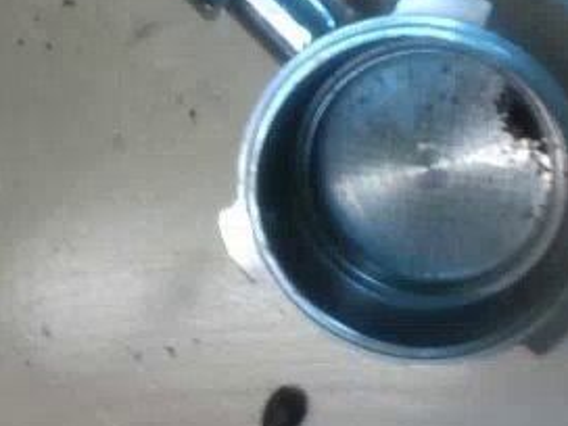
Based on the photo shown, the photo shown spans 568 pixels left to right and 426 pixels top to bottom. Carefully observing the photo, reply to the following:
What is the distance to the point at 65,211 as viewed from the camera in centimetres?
28.2

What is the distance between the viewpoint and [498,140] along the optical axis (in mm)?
222

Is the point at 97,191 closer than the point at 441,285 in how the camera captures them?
No

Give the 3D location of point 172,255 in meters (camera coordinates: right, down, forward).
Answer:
(-0.024, 0.009, 0.274)

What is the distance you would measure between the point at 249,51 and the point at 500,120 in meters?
0.06

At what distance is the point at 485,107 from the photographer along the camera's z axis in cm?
22.1

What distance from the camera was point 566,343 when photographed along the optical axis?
24.7cm

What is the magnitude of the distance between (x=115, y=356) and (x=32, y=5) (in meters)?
0.08

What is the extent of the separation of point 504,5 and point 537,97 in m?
0.04

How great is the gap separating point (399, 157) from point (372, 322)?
30 millimetres

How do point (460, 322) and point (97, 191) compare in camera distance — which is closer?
point (460, 322)

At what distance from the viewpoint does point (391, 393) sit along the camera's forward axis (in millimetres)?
263

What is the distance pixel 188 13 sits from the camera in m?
0.26

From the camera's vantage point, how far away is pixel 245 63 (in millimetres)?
259

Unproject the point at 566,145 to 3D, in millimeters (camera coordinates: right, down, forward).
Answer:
(45, -11, 205)

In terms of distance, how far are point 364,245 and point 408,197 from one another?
0.01 meters

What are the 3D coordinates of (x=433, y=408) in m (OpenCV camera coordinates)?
(0.030, 0.040, 0.260)

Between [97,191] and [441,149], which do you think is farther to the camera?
[97,191]

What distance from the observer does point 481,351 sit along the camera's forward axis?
211 mm

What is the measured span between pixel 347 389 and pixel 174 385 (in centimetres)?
4.0

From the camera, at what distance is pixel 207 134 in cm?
26.5
